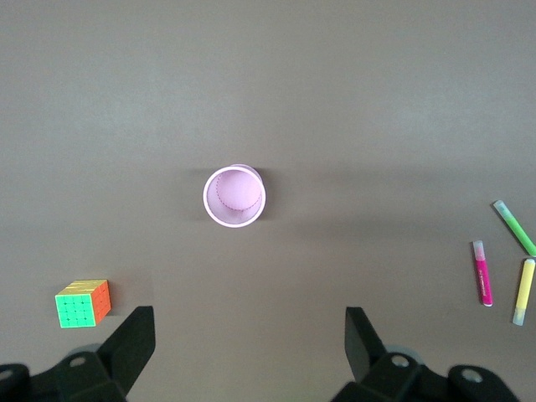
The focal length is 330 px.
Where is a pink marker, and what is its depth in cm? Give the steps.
Location: (484, 285)
Opposite edges: (477, 241), (488, 306)
Apparent span = √((488 − 477)² + (306 − 241)²) = 66 px
Physical span ≈ 12.9 cm
Depth = focal length × physical span ÷ apparent span = 330 × 12.9 ÷ 66 = 64.5 cm
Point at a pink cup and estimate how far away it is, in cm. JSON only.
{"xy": [233, 193], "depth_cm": 55.4}
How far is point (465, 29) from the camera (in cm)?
52.7
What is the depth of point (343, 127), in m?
0.552
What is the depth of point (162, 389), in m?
0.638
